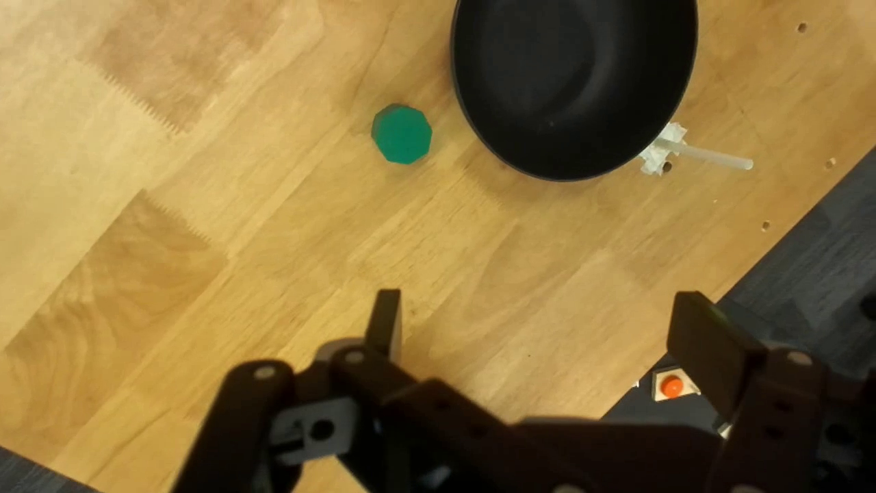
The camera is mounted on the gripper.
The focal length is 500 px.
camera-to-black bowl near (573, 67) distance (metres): 0.39
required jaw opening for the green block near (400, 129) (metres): 0.04
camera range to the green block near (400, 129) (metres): 0.34
